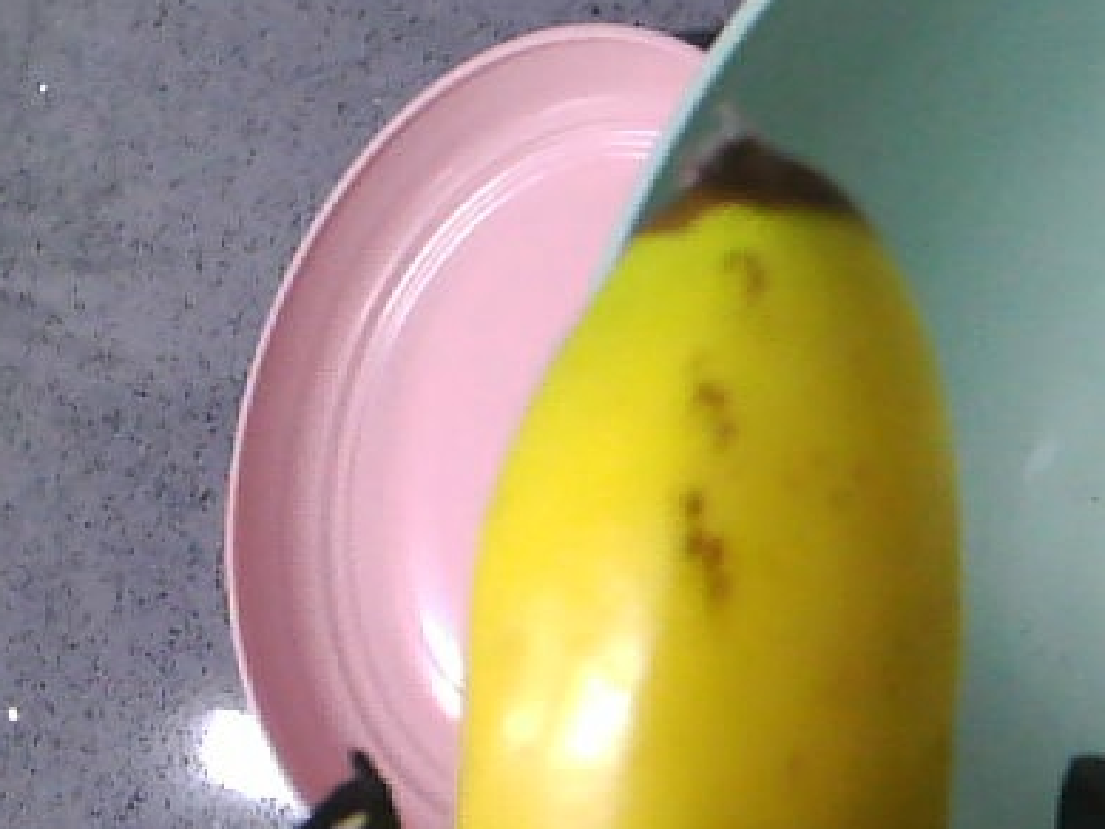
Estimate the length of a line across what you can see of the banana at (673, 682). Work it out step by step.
Real span: about 3.7 cm
Opposite edges: (467, 653), (951, 722)
Span in the image = sqrt((951 - 467)^2 + (722 - 653)^2) = 489 px
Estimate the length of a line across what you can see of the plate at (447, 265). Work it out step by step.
Real span: about 19.2 cm
Opposite edges: (296, 787), (532, 34)
Span in the image = sqrt((532 - 296)^2 + (787 - 34)^2) = 789 px
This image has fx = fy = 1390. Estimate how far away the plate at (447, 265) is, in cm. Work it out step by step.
Depth = focal length * real span / span in the image = 1390 * 19.2 / 789 = 33.8 cm
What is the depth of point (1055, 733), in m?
0.240
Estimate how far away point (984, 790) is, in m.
0.240
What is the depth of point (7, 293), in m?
0.550
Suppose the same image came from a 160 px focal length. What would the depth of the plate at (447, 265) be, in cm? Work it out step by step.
Depth = focal length * real span / span in the image = 160 * 19.2 / 789 = 3.9 cm
